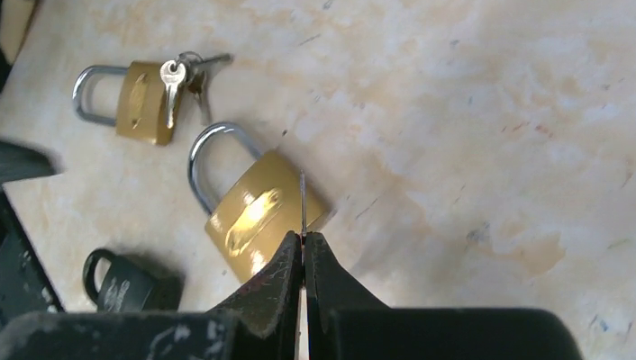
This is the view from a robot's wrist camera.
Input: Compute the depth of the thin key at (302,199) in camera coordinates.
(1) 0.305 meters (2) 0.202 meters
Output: 2
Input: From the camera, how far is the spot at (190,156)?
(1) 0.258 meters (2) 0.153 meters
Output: 1
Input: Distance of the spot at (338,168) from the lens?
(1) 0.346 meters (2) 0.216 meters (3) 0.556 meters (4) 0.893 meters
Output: 2
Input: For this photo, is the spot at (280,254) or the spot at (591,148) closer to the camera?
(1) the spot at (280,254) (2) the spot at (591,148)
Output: 1
